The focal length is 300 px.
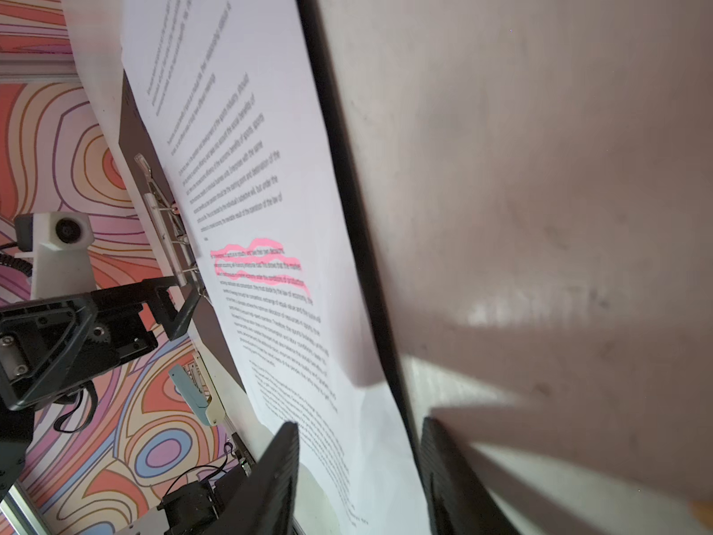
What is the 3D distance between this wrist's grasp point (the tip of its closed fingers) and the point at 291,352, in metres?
0.078

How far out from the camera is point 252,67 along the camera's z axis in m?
0.094

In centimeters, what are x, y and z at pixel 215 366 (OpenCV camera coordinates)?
(-24.1, 15.7, 51.0)

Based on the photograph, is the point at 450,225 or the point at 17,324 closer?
the point at 450,225

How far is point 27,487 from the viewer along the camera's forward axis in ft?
1.978

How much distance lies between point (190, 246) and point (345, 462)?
0.759 feet

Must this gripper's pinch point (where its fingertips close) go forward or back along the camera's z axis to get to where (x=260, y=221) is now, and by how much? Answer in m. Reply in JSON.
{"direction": "forward", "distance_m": 0.035}

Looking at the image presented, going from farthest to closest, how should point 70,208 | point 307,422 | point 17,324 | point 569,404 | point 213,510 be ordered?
1. point 70,208
2. point 213,510
3. point 17,324
4. point 307,422
5. point 569,404

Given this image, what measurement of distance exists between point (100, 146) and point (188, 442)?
2.252ft

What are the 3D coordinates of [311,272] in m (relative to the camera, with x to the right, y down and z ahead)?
(-0.017, 0.002, 0.111)

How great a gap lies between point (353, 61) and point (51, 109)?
0.853 m

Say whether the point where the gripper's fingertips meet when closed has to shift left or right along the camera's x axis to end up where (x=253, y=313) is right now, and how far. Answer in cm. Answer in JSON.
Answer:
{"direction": "left", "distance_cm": 6.7}

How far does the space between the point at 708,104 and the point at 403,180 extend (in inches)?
1.76

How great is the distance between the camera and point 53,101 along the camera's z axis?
602 mm

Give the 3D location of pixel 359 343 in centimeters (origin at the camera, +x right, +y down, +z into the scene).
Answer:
(0.1, 2.5, 10.4)

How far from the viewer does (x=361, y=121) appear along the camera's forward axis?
0.070 m

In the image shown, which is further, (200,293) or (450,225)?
(200,293)

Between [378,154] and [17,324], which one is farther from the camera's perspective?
[17,324]

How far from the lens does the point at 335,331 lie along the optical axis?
114 millimetres

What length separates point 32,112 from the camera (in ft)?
1.924

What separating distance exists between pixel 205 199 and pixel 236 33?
0.120 metres

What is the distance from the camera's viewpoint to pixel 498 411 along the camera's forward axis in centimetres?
7.1

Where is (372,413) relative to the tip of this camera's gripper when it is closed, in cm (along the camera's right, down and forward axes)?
(0.7, 0.2, 2.0)

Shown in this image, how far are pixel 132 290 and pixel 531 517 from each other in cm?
37.2

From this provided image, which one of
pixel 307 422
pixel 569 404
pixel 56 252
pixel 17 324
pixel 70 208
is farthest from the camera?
pixel 70 208

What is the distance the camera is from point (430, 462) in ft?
0.276

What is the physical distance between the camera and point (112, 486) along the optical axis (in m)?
0.683
